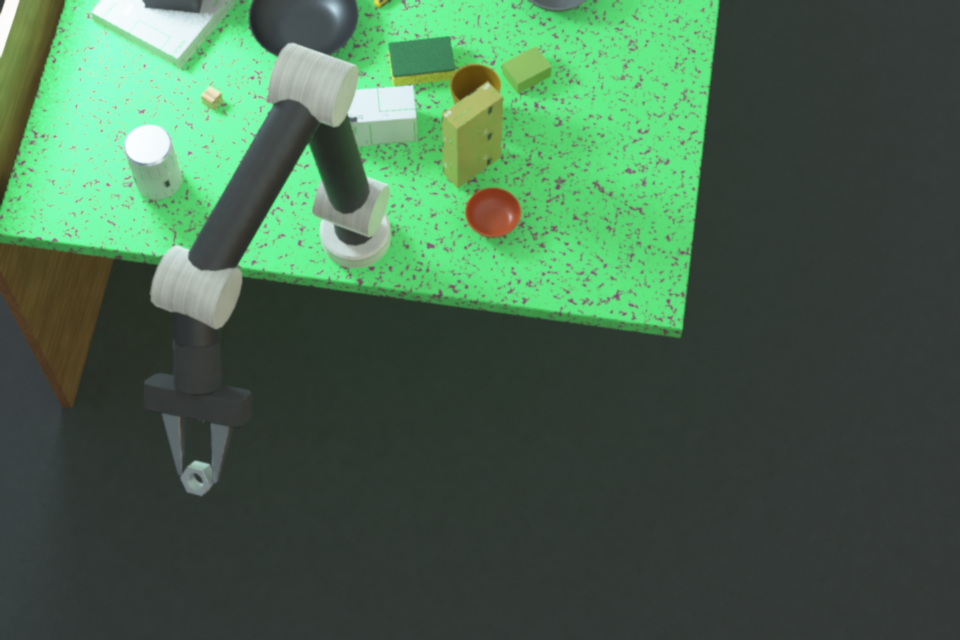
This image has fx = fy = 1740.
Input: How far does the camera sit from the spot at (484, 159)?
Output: Approximately 2.7 m
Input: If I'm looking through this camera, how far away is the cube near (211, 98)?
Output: Approximately 2.8 m
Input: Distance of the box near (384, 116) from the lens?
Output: Approximately 2.7 m
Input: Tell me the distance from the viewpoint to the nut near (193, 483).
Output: Approximately 2.3 m
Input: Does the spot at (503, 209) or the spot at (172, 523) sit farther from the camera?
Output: The spot at (172, 523)
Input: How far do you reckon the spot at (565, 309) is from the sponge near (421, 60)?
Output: Approximately 0.5 m
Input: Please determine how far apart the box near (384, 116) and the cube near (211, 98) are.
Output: Approximately 0.3 m
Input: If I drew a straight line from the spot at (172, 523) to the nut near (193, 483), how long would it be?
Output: Approximately 0.9 m
